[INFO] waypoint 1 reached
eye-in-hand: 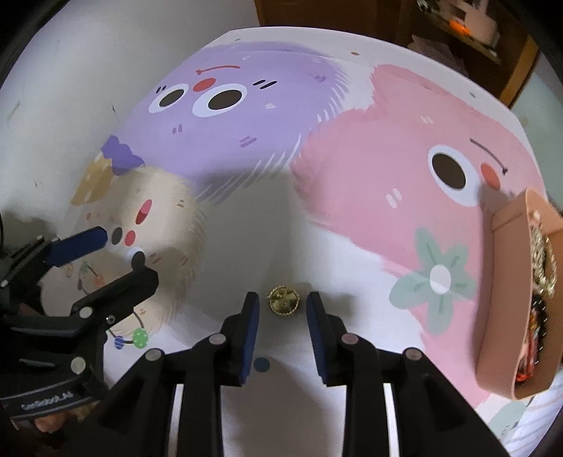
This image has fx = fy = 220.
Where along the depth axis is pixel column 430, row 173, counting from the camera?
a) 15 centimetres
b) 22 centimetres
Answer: a
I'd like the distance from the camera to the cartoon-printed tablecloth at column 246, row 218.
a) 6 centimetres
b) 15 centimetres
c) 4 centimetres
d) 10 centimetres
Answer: b
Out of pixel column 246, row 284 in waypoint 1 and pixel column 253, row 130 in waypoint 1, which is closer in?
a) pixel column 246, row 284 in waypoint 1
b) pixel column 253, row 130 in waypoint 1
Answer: a
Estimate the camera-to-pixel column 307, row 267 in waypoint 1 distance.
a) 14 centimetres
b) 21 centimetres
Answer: a
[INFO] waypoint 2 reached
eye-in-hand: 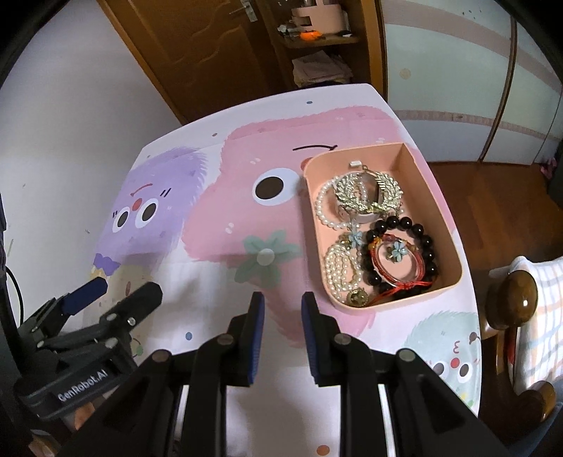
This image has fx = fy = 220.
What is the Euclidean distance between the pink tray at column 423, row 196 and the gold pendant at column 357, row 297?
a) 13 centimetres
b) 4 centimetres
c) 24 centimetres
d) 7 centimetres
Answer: a
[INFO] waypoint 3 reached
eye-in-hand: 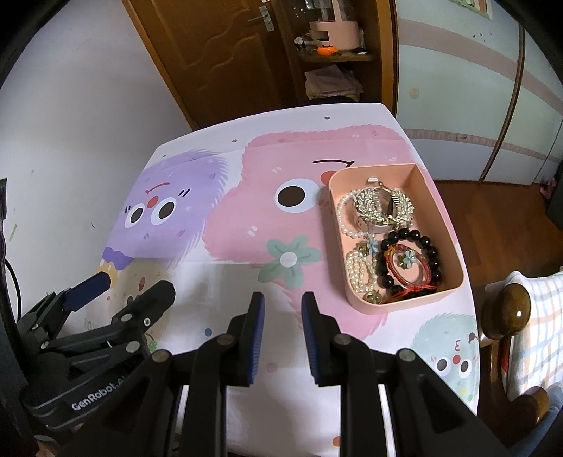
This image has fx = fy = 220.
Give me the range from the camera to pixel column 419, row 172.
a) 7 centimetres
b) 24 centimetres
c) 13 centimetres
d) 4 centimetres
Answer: b
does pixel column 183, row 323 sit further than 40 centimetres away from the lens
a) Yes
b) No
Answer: b
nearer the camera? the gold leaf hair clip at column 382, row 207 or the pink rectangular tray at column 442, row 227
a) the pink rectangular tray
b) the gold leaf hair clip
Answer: a
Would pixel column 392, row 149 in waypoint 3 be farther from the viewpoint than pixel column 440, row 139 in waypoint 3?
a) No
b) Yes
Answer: a
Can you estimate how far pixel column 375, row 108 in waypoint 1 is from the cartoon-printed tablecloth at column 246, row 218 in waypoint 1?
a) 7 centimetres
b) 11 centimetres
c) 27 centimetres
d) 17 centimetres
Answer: d
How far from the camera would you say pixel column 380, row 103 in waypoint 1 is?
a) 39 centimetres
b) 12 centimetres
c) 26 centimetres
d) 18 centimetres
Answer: d
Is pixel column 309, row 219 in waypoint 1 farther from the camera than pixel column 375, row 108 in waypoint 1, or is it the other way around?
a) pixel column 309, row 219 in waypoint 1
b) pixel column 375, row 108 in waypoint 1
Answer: b
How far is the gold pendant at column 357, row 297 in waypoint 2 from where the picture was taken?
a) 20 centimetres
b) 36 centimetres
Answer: a
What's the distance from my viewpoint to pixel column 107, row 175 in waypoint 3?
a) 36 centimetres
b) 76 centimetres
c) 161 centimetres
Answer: b
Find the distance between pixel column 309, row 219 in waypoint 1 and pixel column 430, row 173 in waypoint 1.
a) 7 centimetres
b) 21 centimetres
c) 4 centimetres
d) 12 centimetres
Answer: d
